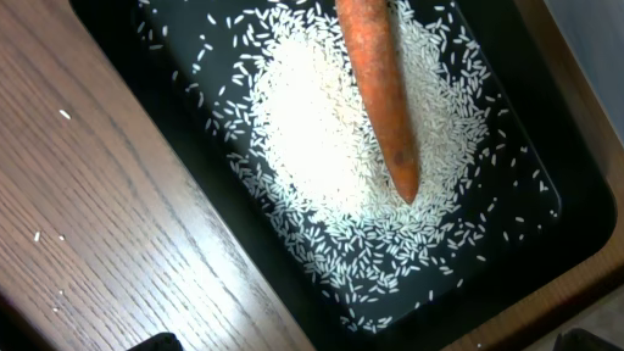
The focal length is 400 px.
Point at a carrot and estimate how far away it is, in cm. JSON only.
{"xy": [362, 12], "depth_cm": 20.4}
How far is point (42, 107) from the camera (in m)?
0.228
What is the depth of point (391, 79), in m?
0.218
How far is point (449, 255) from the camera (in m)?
0.257
